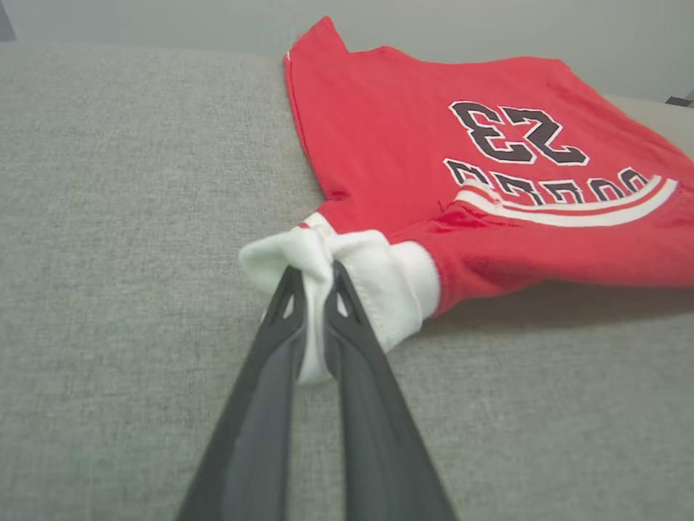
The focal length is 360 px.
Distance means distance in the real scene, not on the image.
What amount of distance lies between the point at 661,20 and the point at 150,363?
2.808 feet

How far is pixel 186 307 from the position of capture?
13.5 centimetres

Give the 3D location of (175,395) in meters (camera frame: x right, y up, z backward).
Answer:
(-0.060, -0.047, -0.117)

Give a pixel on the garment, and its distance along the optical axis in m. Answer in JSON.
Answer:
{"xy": [598, 253], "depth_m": 0.177}

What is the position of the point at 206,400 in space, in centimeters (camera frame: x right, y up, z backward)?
(-4.9, -4.9, -11.9)

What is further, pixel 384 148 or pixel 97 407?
pixel 384 148

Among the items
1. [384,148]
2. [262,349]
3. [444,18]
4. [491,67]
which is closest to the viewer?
[262,349]

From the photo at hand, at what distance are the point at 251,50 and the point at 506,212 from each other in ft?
1.549

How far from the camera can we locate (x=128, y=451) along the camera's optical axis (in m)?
0.105

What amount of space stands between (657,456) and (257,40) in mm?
585

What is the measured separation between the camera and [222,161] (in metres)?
0.188

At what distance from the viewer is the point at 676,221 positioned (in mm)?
230

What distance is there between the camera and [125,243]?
0.472 feet

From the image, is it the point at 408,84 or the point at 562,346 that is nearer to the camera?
the point at 562,346

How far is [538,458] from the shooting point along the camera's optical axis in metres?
0.140

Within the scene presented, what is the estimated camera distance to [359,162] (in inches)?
8.32

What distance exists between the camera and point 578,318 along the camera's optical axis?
18.1 centimetres

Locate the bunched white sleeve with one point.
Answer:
(376, 280)

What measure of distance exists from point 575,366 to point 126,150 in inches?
9.60
